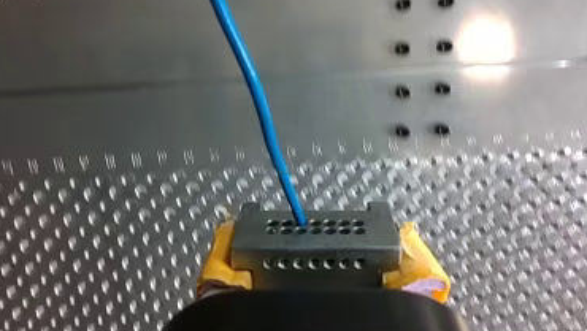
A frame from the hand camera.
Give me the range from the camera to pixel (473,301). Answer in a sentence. The range from the camera to pixel (473,301) is 40.4 centimeters.
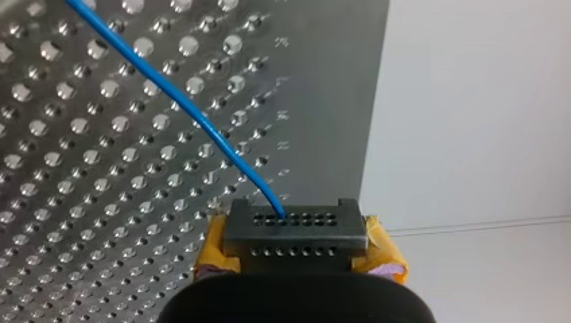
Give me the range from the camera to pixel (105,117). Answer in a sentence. The range from the camera to pixel (105,117) is 20.5 centimeters.
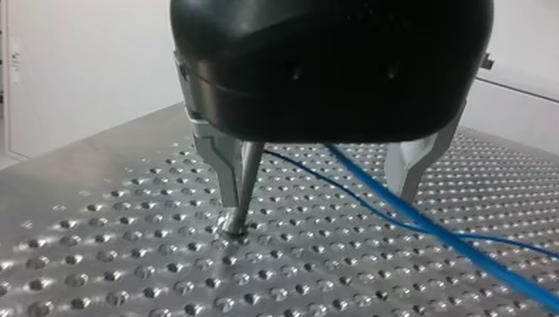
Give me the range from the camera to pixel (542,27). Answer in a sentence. The range from the camera to pixel (542,27) is 118.8 centimeters.
